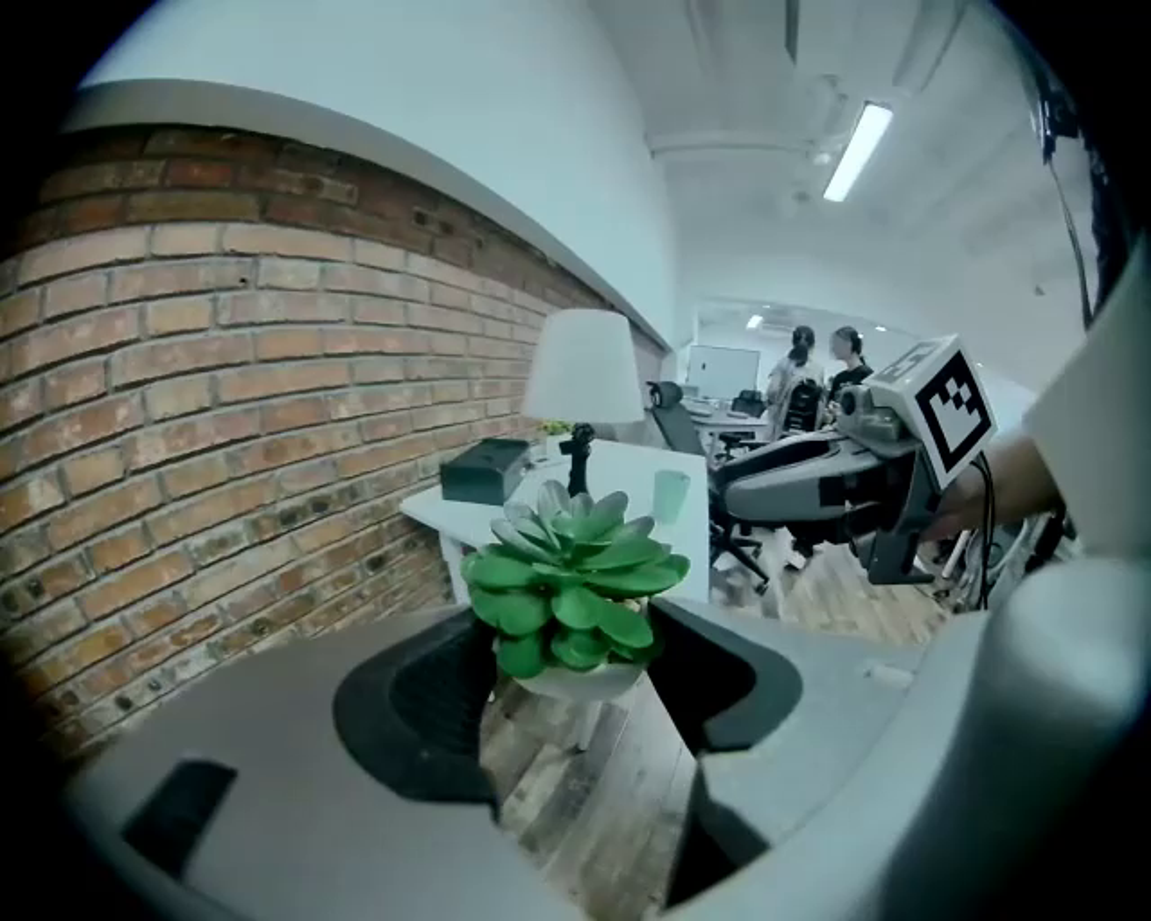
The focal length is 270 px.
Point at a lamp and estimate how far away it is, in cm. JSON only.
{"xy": [585, 375], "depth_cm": 38.6}
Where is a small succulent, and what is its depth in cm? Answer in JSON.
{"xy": [565, 574], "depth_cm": 8.9}
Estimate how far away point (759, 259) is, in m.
2.40
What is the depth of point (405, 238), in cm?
42.9
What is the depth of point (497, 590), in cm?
8.7
